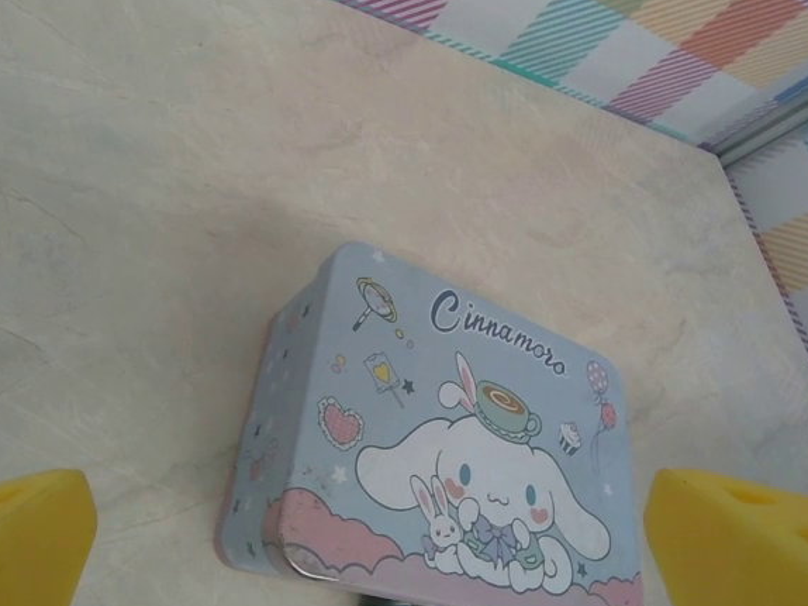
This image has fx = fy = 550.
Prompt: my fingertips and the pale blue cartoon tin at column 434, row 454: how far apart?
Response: 124 millimeters.

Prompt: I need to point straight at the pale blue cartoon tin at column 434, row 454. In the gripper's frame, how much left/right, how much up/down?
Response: Right: 26 millimeters and down: 76 millimeters.

